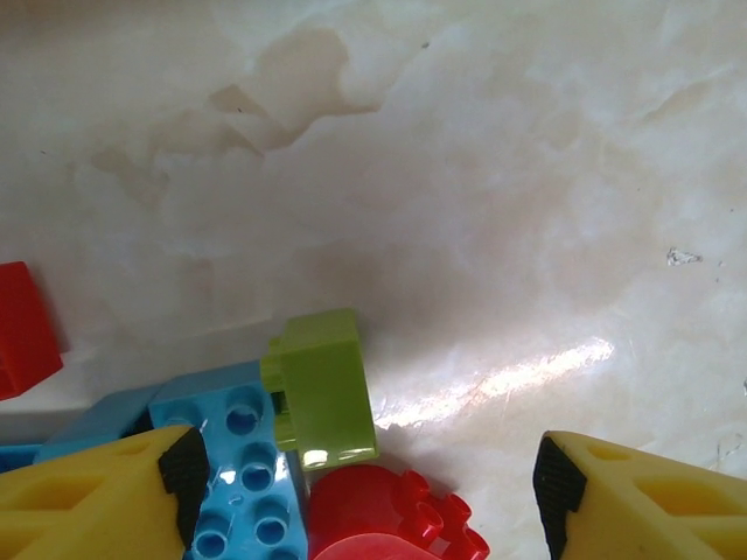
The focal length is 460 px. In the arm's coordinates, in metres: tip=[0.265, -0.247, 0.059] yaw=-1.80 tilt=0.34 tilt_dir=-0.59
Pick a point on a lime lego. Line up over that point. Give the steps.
Lime lego: pixel (322, 392)
Where the gripper would land: (361, 418)
Gap right in the picture ~ -0.009 m
Gap up in the picture ~ 0.006 m
Picture right, in the arm's axes = (cos(yaw), sin(yaw)) = (cos(-1.80), sin(-1.80)) = (-0.227, -0.974)
Picture up, in the arm's axes = (-sin(yaw), cos(yaw)) = (0.974, -0.227)
Move = gap right * picture right + gap up * picture up = -0.009 * (-0.227, -0.974) + 0.006 * (0.974, -0.227) = (0.008, 0.007) m
Goal = tip + move = (0.265, -0.247) + (0.008, 0.007) = (0.273, -0.240) m
Distance to move = sqrt(0.008**2 + 0.007**2) = 0.011 m
Lined up to begin with (within 0.02 m)? 0.011 < 0.02, so yes
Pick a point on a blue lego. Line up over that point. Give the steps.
Blue lego: pixel (238, 467)
Where the gripper would land: (361, 418)
Gap right in the picture ~ -0.031 m
Gap up in the picture ~ -0.017 m
Picture right, in the arm's axes = (cos(yaw), sin(yaw)) = (cos(-1.80), sin(-1.80)) = (-0.227, -0.974)
Picture up, in the arm's axes = (-sin(yaw), cos(yaw)) = (0.974, -0.227)
Move = gap right * picture right + gap up * picture up = -0.031 * (-0.227, -0.974) + (-0.017) * (0.974, -0.227) = (-0.010, 0.034) m
Goal = tip + move = (0.265, -0.247) + (-0.010, 0.034) = (0.255, -0.213) m
Distance to move = sqrt((-0.010)**2 + 0.034**2) = 0.035 m
Lined up to begin with (within 0.02 m)? 0.035 >= 0.02, so no
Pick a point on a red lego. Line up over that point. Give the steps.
Red lego: pixel (384, 512)
Where the gripper would land: (361, 418)
Gap right in the picture ~ 0.007 m
Gap up in the picture ~ -0.031 m
Picture right, in the arm's axes = (cos(yaw), sin(yaw)) = (cos(-1.80), sin(-1.80)) = (-0.227, -0.974)
Picture up, in the arm's axes = (-sin(yaw), cos(yaw)) = (0.974, -0.227)
Move = gap right * picture right + gap up * picture up = 0.007 * (-0.227, -0.974) + (-0.031) * (0.974, -0.227) = (-0.032, 0.000) m
Goal = tip + move = (0.265, -0.247) + (-0.032, 0.000) = (0.233, -0.247) m
Distance to move = sqrt((-0.032)**2 + 0.000**2) = 0.032 m
Lined up to begin with (within 0.02 m)? 0.032 >= 0.02, so no
